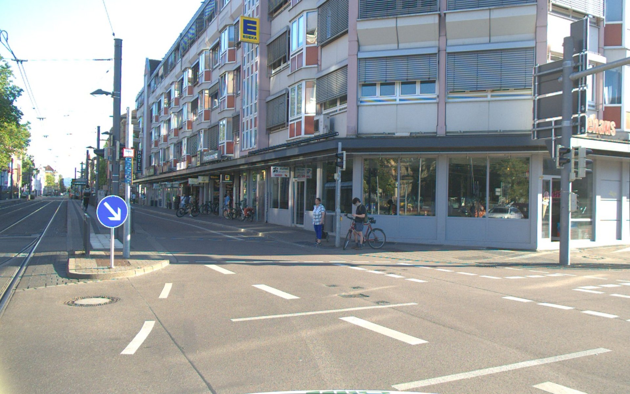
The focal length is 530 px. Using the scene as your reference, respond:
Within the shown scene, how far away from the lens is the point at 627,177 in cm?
2111

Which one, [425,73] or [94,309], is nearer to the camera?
[94,309]

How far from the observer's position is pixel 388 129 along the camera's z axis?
64.5 ft

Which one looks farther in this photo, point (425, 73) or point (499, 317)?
point (425, 73)

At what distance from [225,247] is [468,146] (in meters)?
9.08

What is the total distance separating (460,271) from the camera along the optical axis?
12326 mm

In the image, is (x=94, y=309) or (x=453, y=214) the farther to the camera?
(x=453, y=214)

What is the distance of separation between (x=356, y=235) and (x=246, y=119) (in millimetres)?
15926

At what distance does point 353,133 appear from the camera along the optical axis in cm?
1986

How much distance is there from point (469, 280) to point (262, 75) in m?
21.1

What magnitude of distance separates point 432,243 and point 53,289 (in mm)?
13522

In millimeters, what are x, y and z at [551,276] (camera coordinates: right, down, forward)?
(5145, 1753, 11765)

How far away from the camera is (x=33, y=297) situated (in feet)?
24.9

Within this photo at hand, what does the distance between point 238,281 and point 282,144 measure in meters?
15.5

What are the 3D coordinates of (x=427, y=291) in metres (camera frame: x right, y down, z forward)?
(1.87, 1.62, 9.25)

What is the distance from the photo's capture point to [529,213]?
61.3 ft

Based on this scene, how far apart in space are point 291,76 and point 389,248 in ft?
36.8

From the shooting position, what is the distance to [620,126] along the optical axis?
2029 centimetres

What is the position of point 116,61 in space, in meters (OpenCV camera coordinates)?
(-6.98, -4.31, 18.17)

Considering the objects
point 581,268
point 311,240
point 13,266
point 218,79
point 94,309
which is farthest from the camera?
point 218,79

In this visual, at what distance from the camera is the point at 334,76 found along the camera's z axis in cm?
2192

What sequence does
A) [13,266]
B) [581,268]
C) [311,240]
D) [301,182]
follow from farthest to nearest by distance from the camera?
[301,182] → [311,240] → [581,268] → [13,266]

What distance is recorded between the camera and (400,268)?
12.4 meters
